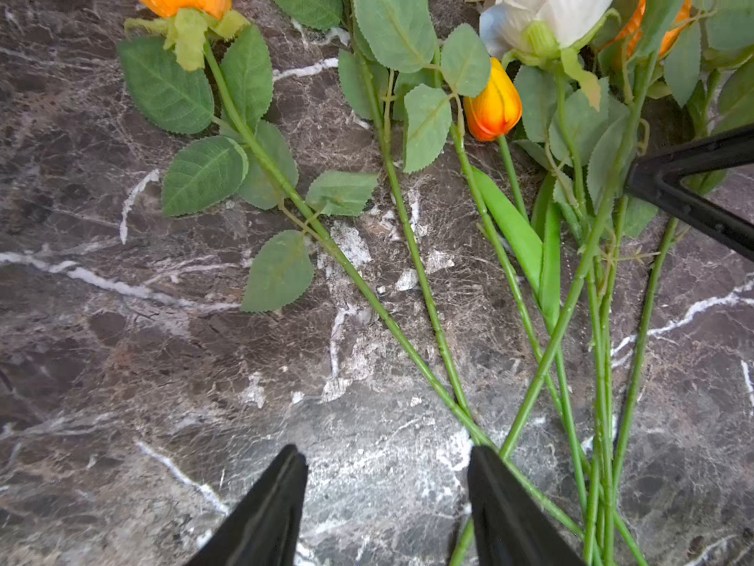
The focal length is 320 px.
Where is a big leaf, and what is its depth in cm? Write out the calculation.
Position in the image: (169, 93)
Edge pixels: (117, 48), (209, 123)
Size in pixels = sqrt((209 - 117)^2 + (123 - 48)^2) = 119 px
Real size: about 6.3 cm
Distance = focal length * real size / size in pixels = 320 * 6.3 / 119 = 16.9 cm
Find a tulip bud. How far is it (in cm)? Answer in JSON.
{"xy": [493, 111], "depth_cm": 19.4}
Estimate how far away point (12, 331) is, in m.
0.158
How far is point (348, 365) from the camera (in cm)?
19.5
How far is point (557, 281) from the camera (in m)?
0.206
